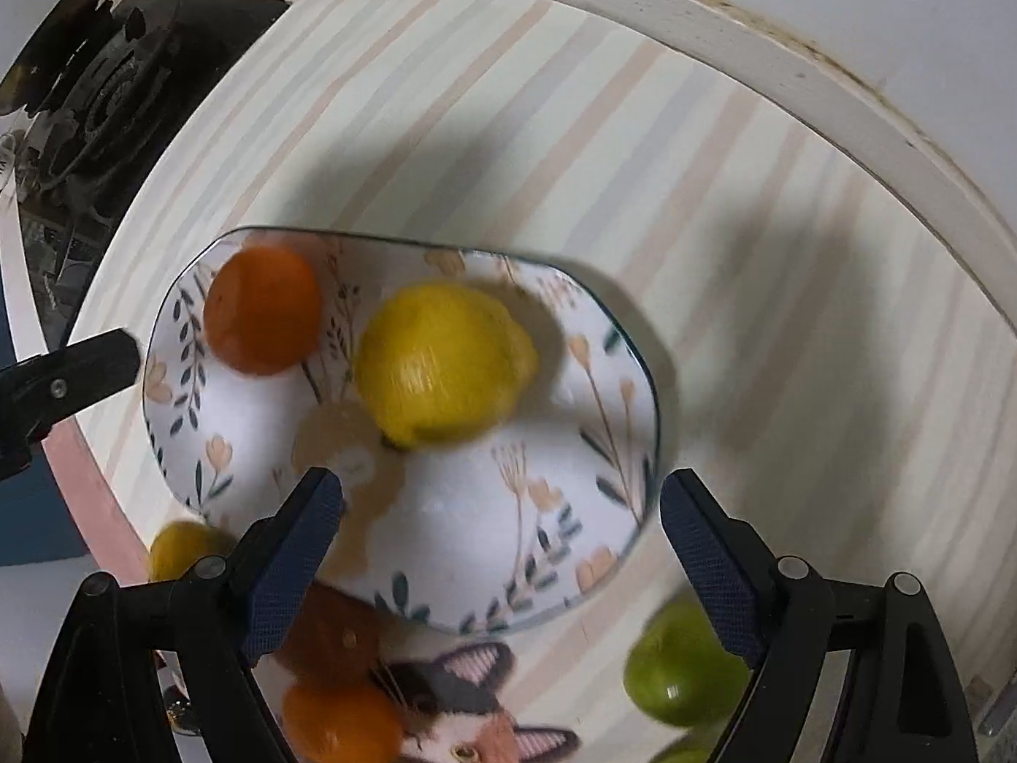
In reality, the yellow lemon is 2.4 inches wide.
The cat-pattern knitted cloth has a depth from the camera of 7.1 inches.
